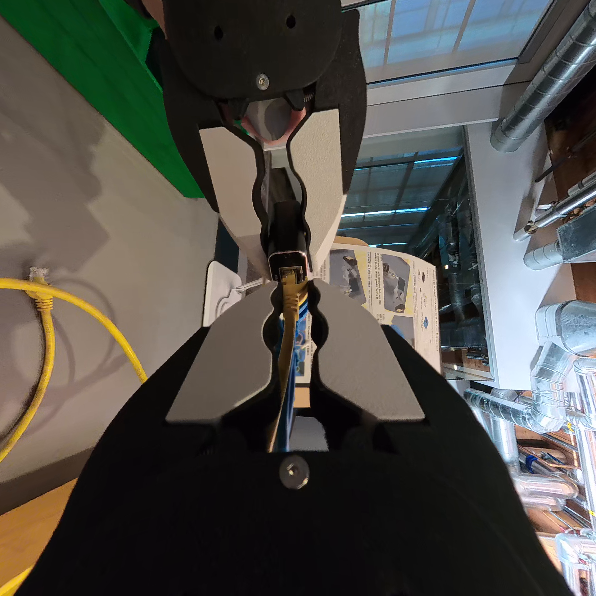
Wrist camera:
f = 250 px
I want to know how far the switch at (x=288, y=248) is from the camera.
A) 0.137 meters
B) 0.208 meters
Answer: A) 0.137 meters
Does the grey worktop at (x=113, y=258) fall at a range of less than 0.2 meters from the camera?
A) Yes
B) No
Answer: B) No
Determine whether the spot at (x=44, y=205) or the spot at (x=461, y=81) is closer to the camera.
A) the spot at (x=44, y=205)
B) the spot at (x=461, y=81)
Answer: A) the spot at (x=44, y=205)
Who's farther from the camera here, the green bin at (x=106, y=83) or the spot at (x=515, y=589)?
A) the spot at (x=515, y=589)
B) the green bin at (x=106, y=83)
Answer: B) the green bin at (x=106, y=83)
